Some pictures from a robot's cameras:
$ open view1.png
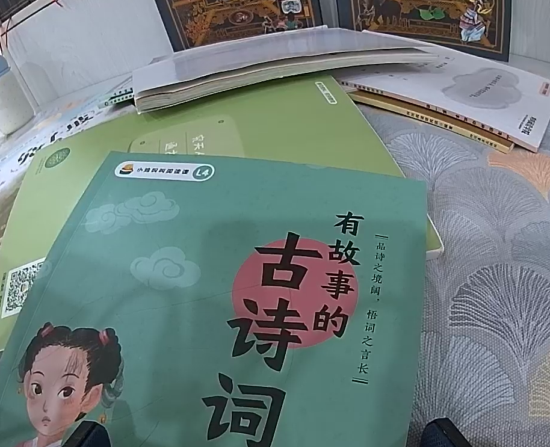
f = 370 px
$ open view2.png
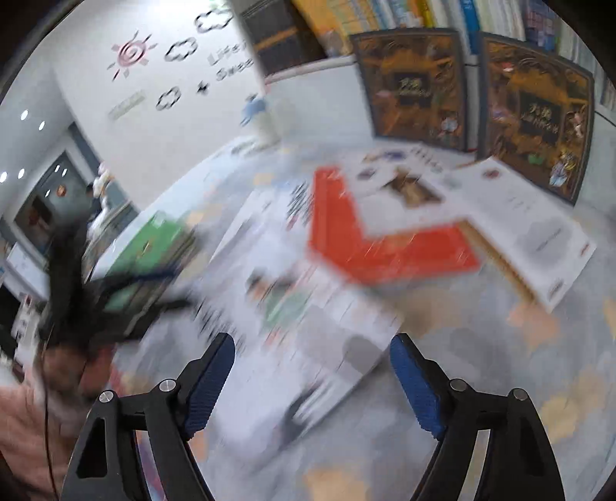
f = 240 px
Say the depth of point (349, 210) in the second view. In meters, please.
0.266 metres
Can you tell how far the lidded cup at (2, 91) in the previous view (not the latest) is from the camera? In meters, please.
0.450 metres
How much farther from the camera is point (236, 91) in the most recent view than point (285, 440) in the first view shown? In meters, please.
1.233 metres
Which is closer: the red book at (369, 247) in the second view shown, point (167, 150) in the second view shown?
The red book at (369, 247) in the second view shown
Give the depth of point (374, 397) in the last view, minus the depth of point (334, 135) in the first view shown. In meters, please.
-0.048 metres
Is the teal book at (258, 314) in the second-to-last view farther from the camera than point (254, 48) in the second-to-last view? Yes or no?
No
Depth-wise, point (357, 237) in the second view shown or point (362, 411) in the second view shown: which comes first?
Point (362, 411) in the second view shown
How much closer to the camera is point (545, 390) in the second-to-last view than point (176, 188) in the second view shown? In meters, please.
0.530 metres
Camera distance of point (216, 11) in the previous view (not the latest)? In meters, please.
0.419 metres
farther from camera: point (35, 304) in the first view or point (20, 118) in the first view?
Point (20, 118) in the first view
